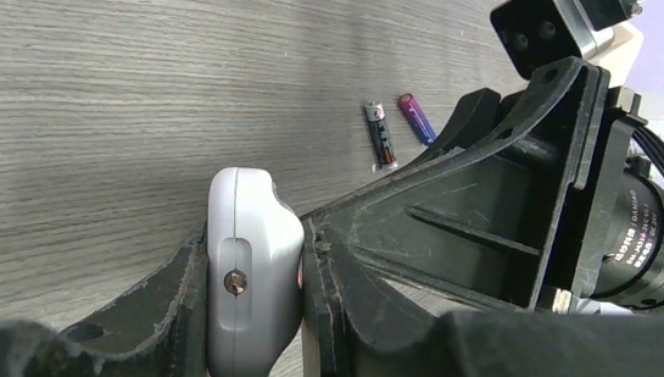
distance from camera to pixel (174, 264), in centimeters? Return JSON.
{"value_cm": 10.9}

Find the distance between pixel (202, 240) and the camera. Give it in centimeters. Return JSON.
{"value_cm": 12.5}

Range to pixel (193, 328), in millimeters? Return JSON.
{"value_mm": 93}

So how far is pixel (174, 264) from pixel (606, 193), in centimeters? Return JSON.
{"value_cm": 16.5}

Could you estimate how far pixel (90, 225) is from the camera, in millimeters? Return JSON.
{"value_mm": 177}

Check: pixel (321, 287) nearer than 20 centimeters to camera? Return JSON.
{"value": true}

